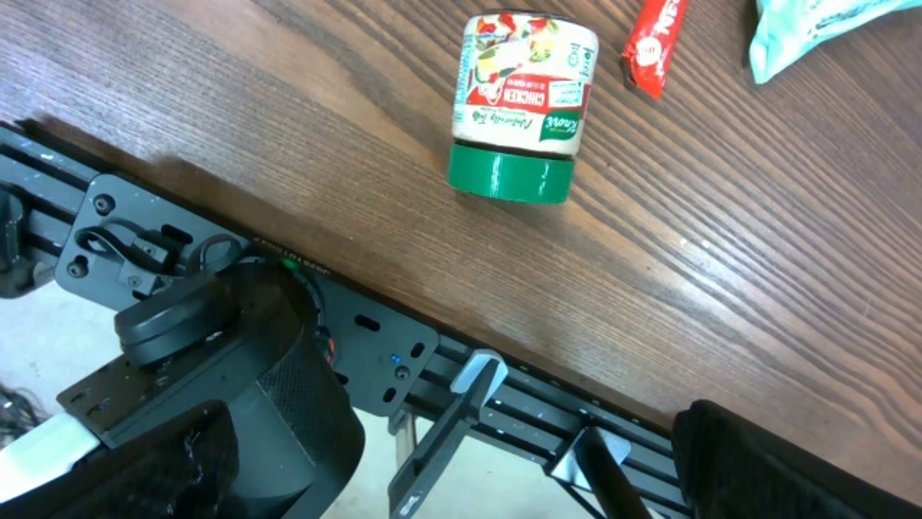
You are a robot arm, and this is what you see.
1. how much to nudge the hand left or right for the green-lidded chicken stock jar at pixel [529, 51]
right: 1.2 inches
2. Where does the green-lidded chicken stock jar lie vertically with respect to the gripper's line of approach, according to the wrist camera?
up: 2.5 inches
3. From the fingertips, how far forward (along the gripper axis) is the green-lidded chicken stock jar?
about 6.1 inches
